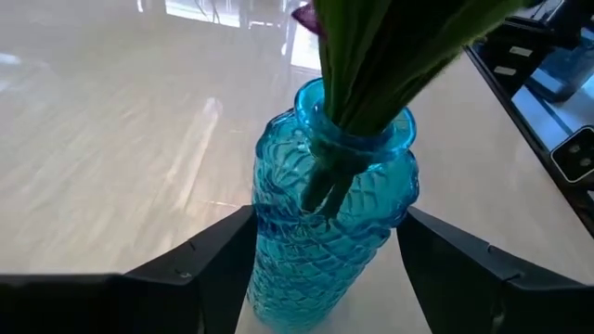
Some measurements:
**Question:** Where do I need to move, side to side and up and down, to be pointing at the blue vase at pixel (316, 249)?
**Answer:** Left by 0.4 cm / down by 0.2 cm

